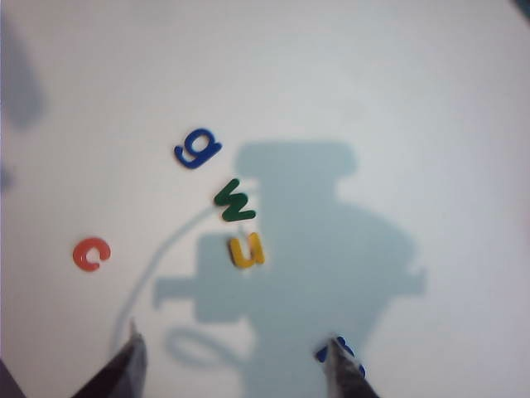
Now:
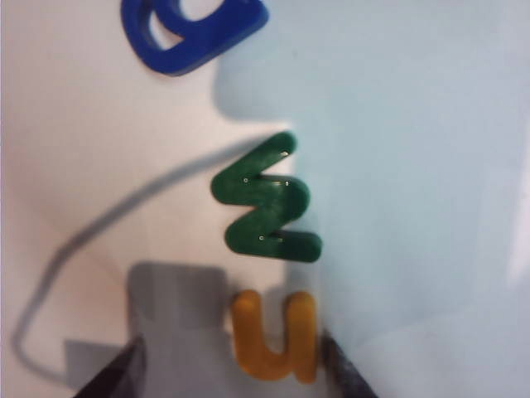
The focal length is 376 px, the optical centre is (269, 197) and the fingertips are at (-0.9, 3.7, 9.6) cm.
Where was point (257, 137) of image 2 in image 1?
[225, 182]
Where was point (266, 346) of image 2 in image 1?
[243, 257]
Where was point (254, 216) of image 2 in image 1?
[230, 208]
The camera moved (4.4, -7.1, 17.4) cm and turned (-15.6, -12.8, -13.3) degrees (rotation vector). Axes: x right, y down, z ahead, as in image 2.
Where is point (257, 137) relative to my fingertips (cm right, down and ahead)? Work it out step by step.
In image 1: (225, 182)
Lens distortion: small
Corrected for the turn = (225, 182) rotated by (15.6, 12.8, 13.3) degrees = (326, 76)
Disparity in x = 326 - 257 = 69 px
Pixels from centre = 326 - 269 = 57 px
Depth = (focal length · move right - pixels from centre · move ahead) / disparity = (376 · 4.4 - 57 · 17.4) / 69 = (1654.4 - 991.8) / 69 = 662.6 / 69 = 9.6 cm
Right of the camera = (x - centre x) · depth / focal length = (257 - 269) · 9.6 / 376 = -0.3 cm
Down from the camera = (y - centre y) · depth / focal length = (137 - 197) · 9.6 / 376 = -1.5 cm
Offset = (right, down, depth) - fingertips = (-0.3, -1.5, 9.6) - (-0.9, 3.7, 9.6) = (0.6, -5.2, 0.0) cm
Between the fingers? no
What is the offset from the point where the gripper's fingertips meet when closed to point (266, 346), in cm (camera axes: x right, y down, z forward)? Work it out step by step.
In image 1: (243, 257)
Lens distortion: small
Corrected for the turn = (243, 257) rotated by (15.6, 12.8, 13.3) degrees = (326, 157)
Disparity in y = 157 - 346 = -189 px
Pixels from centre = 157 - 197 = -40 px
Depth = (focal length · move down - pixels from centre · move ahead) / disparity = (376 · (-7.1) - (-40) · 17.4) / (-189) = (-2669.6 - (-696)) / (-189) = -1973.6 / (-189) = 10.4 cm
Right of the camera = (x - centre x) · depth / focal length = (266 - 269) · 10.4 / 376 = -0.1 cm
Down from the camera = (y - centre y) · depth / focal length = (346 - 197) · 10.4 / 376 = 4.1 cm
Offset = (right, down, depth) - fingertips = (-0.1, 4.1, 10.4) - (-0.9, 3.7, 9.6) = (0.8, 0.4, 0.8) cm
Between the fingers? maybe
